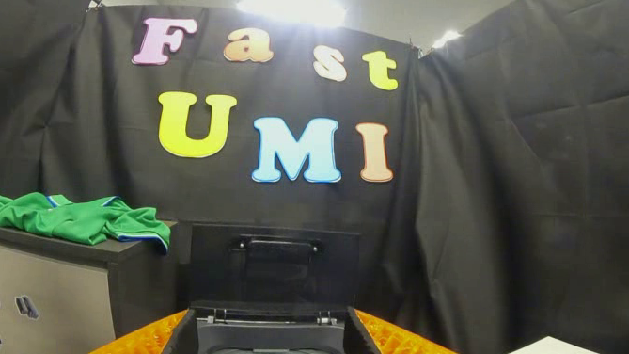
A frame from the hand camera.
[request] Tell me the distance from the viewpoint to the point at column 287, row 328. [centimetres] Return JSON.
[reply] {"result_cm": 53.9}
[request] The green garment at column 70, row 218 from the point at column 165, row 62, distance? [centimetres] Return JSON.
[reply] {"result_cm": 106.3}
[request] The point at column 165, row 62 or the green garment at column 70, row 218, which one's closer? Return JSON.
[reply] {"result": "green garment at column 70, row 218"}
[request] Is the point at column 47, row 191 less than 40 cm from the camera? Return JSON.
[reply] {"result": false}
